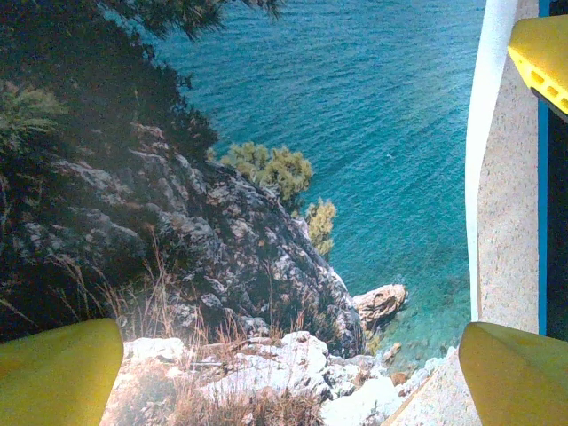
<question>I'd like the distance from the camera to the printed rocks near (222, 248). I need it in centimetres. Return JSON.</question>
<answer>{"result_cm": 11.3}</answer>
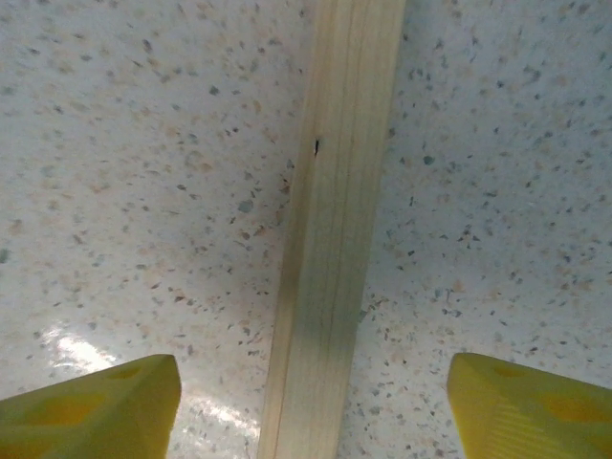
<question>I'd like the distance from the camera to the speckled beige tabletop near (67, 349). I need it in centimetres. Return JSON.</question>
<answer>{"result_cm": 13.1}</answer>
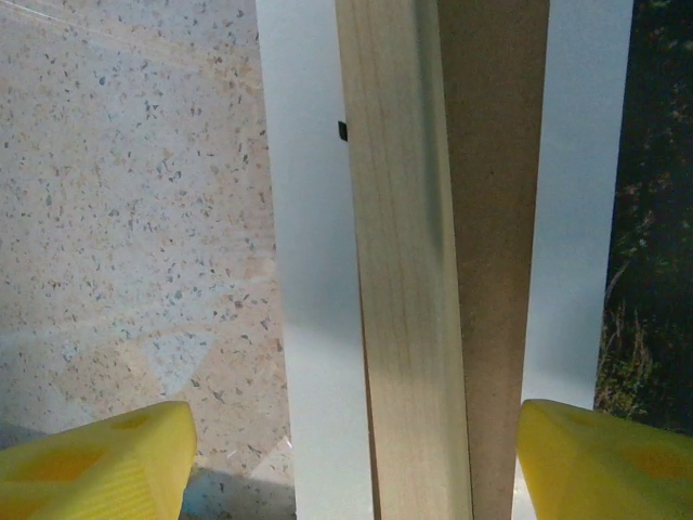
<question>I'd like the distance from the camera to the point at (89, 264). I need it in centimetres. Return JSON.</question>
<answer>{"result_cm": 18.3}</answer>
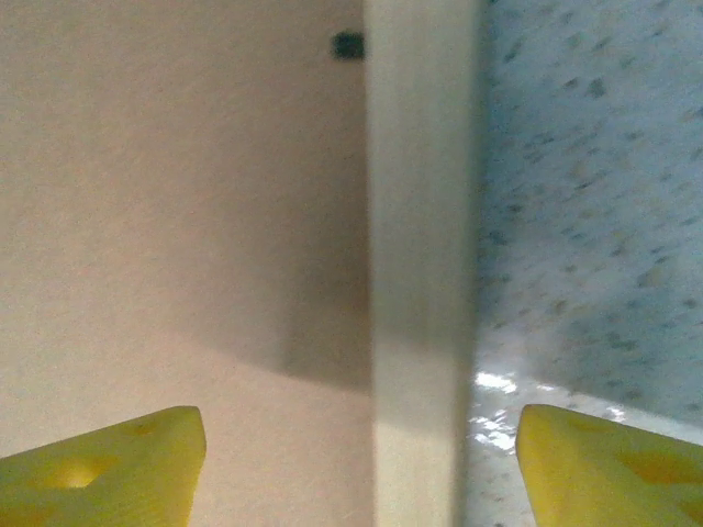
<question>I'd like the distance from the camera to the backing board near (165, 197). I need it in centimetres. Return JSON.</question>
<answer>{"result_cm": 12.6}</answer>
